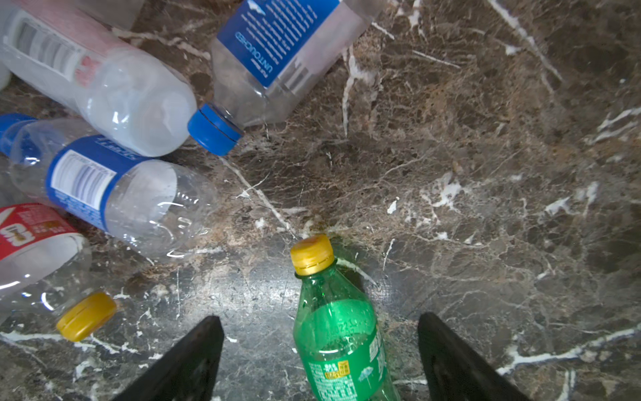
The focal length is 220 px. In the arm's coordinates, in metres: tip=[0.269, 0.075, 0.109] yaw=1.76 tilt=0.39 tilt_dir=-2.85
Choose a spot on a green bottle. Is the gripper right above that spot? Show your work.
Green bottle: pixel (338, 333)
Spot straight below the gripper: (321, 272)
Gap right in the image ~ 0.011 m
Gap up in the image ~ -0.032 m
Image right, in the arm's axes = (cos(yaw), sin(yaw)) = (cos(1.76), sin(1.76)) = (-0.188, 0.982)
Image up, in the arm's axes = (-sin(yaw), cos(yaw)) = (-0.982, -0.188)
Move = gap right * image right + gap up * image up = 0.011 * (-0.188, 0.982) + (-0.032) * (-0.982, -0.188) = (0.029, 0.017) m
Goal = tip + move = (0.269, 0.075) + (0.029, 0.017) = (0.298, 0.092) m
Length of the move = sqrt(0.029**2 + 0.017**2) = 0.034 m
Lined up (within 0.02 m)? 0.034 >= 0.02, so no
